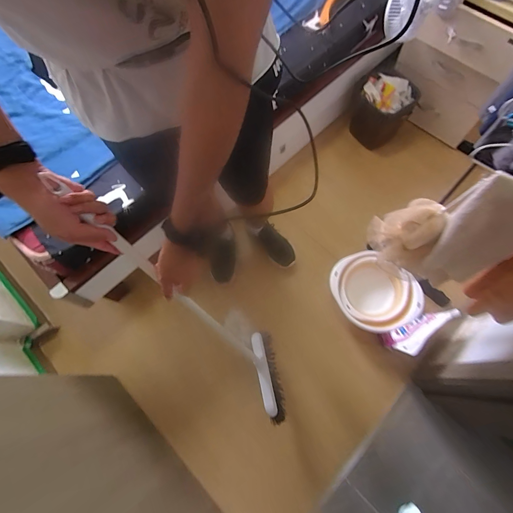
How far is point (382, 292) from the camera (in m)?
1.105
